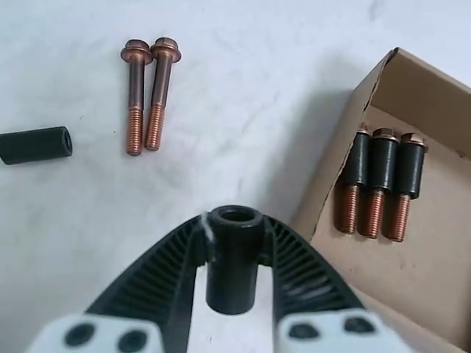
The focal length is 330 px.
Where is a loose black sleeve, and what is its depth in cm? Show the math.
Pixel: (35, 144)
Endpoints: (33, 130), (37, 161)
Size in the image = √((37 − 33)² + (161 − 130)²) = 31 px
Actual size ≈ 1.8 cm
Distance from the camera = focal length × actual size ÷ size in the image = 330 × 1.8 ÷ 31 = 19.2 cm
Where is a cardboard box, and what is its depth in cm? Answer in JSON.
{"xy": [435, 95], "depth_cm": 22.1}
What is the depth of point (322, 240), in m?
0.222
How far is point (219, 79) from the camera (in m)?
0.242
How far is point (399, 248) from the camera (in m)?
0.232
